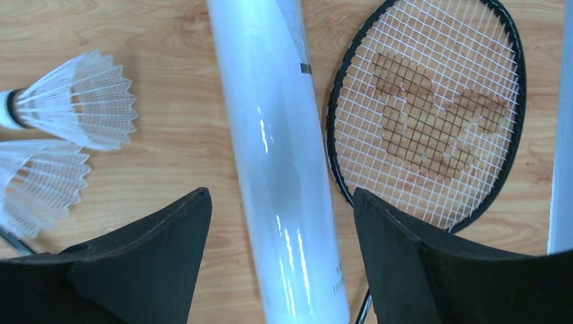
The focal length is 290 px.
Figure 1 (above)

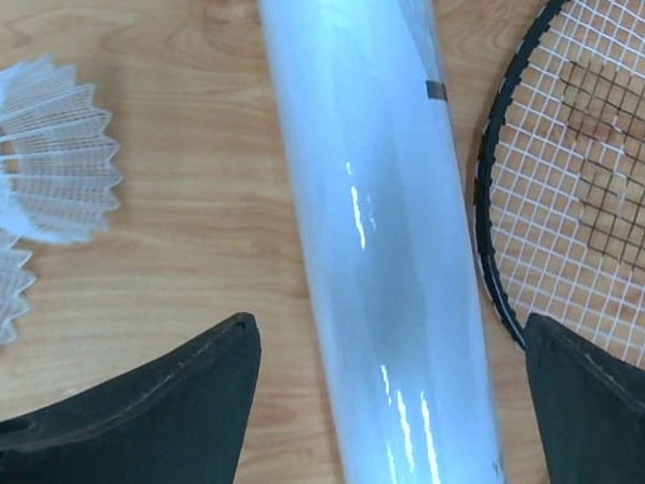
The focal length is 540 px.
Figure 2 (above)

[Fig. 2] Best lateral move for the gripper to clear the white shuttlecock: right.
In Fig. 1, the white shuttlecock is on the left.
